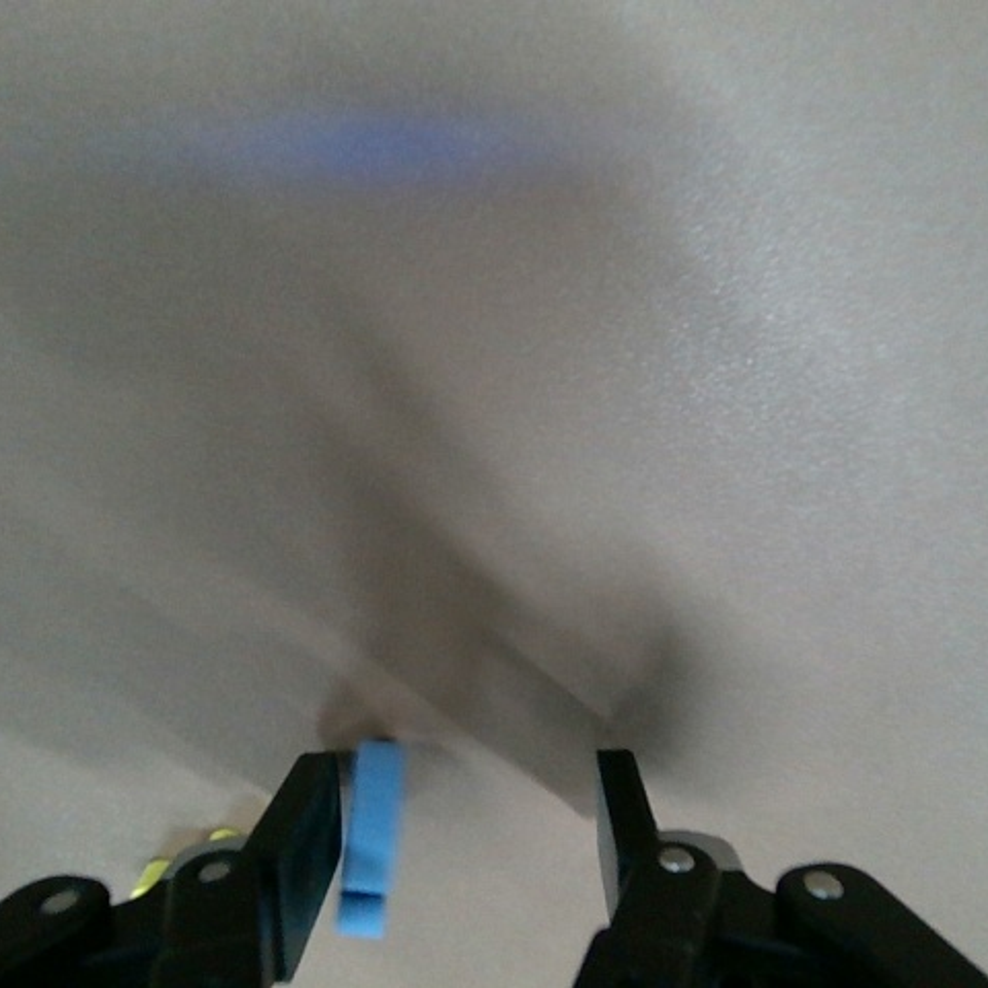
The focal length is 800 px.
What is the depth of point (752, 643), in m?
0.145
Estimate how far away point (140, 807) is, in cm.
15.7
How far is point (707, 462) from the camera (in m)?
0.134
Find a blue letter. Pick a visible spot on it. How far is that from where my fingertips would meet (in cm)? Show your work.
Where the fingertips would meet: at (467, 787), depth ≈ 16.4 cm
Blue letter: at (371, 834), depth ≈ 14.4 cm
Forward = object depth - fingertip depth = 14.4 - 16.4 = -2.0 cm
Right of the fingertips ≈ -1.6 cm
Down from the fingertips ≈ 0.1 cm
Straight-line distance = √(forward² + right² + down²) = √((-2.0)² + (-1.6)² + 0.1²) = 2.6 cm
